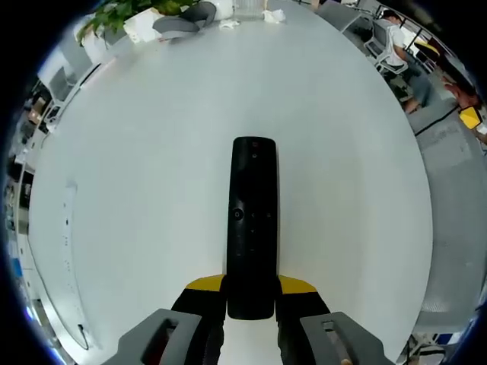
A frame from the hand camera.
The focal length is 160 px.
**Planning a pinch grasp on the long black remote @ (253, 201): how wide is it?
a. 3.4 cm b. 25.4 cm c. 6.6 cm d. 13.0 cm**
a. 3.4 cm

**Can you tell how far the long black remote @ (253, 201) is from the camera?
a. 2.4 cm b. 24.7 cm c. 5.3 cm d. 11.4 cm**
d. 11.4 cm

